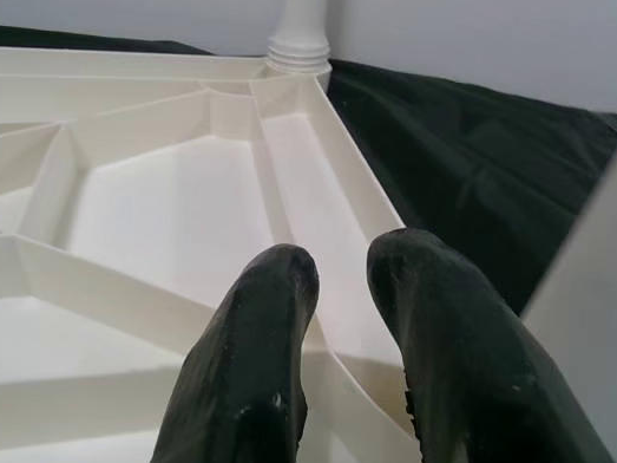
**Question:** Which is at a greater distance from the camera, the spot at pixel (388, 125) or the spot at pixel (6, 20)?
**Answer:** The spot at pixel (6, 20).

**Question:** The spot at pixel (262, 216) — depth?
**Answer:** 26.1 cm.

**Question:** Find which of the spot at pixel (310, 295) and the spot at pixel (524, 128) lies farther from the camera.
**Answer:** The spot at pixel (524, 128).

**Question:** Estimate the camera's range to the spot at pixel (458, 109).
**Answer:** 41.4 cm.

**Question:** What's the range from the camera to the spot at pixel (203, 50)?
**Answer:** 44.6 cm.

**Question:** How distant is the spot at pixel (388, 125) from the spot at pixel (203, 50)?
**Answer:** 19.5 cm.

